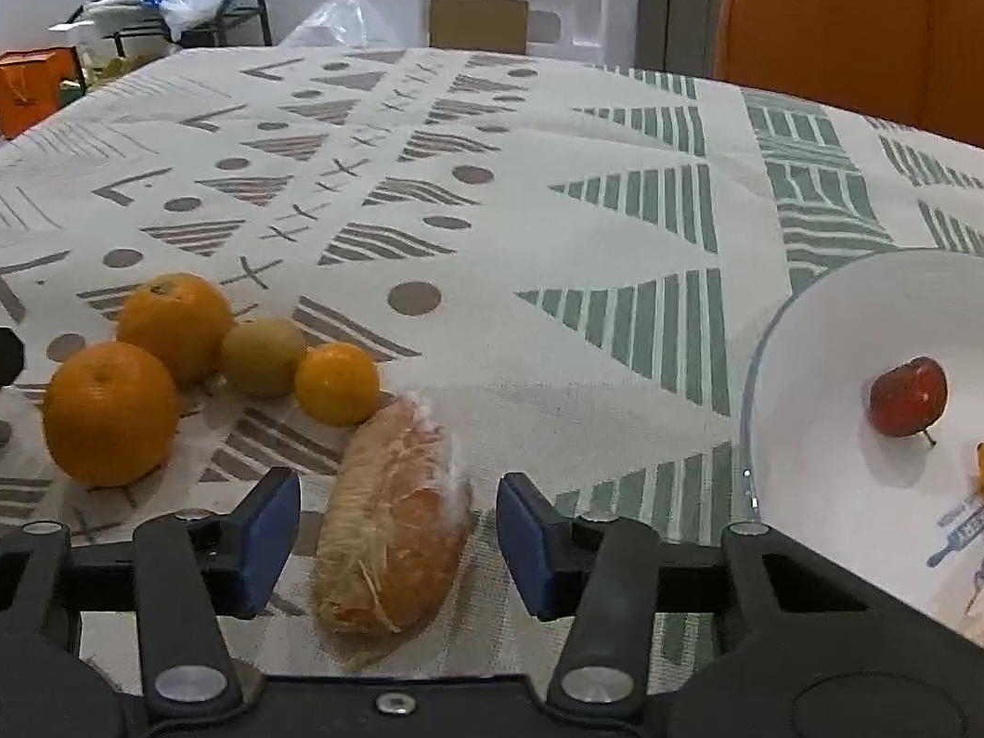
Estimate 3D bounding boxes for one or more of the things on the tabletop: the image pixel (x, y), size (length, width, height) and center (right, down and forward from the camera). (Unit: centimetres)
1. orange fruit: [110, 410], [4.1, 2.9, 3.2], [-10.9, 1.8, 18.2] cm
2. orange fruit: [336, 383], [2.4, 1.7, 1.9], [-4.5, 0.7, 20.3] cm

